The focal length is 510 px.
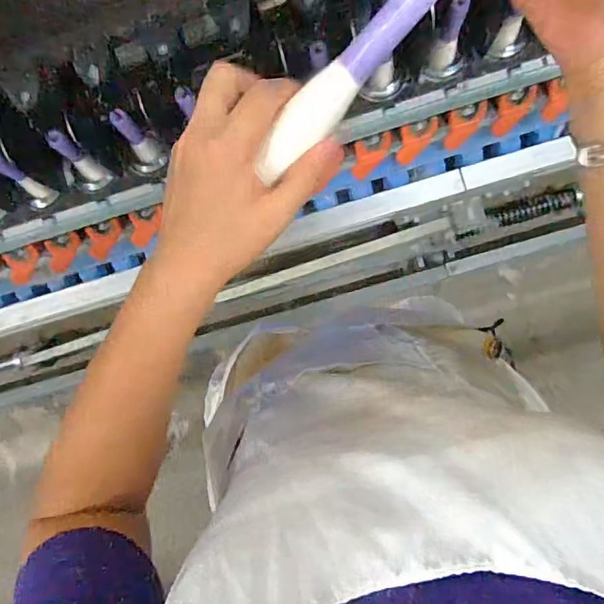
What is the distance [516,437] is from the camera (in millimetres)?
262

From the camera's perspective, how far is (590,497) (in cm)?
23.0

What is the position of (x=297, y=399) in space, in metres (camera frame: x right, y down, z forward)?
(-0.004, 0.072, 0.377)

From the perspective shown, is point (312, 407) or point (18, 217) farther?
point (18, 217)

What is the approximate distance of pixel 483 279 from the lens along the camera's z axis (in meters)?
1.402

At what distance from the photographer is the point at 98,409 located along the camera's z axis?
0.344m

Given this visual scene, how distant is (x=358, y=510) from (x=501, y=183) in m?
0.843

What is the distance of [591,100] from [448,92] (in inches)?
13.27

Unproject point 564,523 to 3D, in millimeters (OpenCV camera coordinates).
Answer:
(110, 94, 222)

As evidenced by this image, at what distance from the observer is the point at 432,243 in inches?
49.76

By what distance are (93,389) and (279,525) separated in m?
0.168

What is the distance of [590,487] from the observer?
234 mm

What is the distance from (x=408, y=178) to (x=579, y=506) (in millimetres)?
817

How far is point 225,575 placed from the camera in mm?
235

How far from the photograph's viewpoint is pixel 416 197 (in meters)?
0.976

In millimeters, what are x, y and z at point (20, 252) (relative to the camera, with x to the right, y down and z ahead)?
(-439, -77, 778)

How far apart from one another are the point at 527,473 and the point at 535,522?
0.024 m

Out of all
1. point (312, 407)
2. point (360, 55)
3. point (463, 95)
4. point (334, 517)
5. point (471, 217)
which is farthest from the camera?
point (471, 217)

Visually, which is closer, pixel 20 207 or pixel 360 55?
pixel 360 55

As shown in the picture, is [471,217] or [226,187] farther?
[471,217]

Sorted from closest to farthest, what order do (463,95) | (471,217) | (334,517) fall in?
(334,517) → (463,95) → (471,217)

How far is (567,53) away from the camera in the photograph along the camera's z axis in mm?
277

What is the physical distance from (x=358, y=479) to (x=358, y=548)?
3.6 cm
